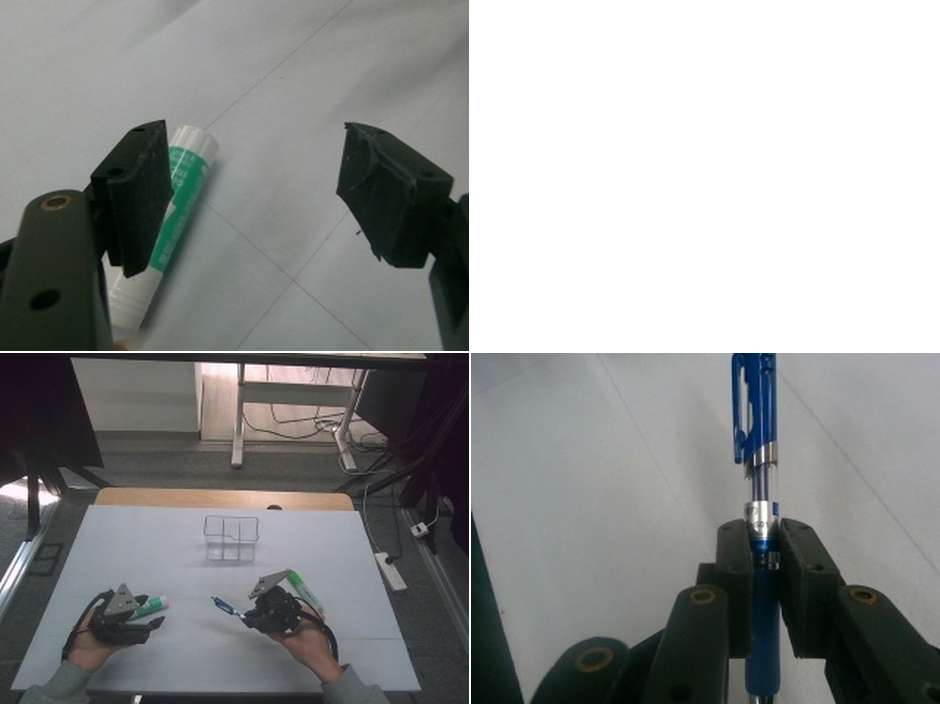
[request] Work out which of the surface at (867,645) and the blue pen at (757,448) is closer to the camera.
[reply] surface at (867,645)
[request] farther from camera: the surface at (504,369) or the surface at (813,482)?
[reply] surface at (504,369)
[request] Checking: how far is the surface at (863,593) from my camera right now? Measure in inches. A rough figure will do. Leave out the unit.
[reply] 3
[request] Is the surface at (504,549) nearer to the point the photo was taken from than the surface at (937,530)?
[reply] no
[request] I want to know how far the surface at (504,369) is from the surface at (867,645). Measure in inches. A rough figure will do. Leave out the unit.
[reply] 11
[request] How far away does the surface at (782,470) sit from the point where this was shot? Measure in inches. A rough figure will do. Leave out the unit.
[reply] 7
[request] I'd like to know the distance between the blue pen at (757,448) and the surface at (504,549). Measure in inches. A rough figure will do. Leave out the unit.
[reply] 6
